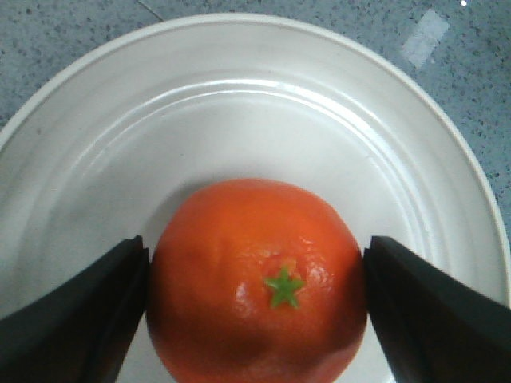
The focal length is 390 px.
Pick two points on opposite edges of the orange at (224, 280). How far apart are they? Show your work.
True size ≈ 5.9 cm
Opposite edges: (150, 280), (362, 280)
Apparent size = 362 - 150 = 212 px
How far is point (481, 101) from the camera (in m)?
0.20
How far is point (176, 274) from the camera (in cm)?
10.3
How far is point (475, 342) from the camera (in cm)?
6.7
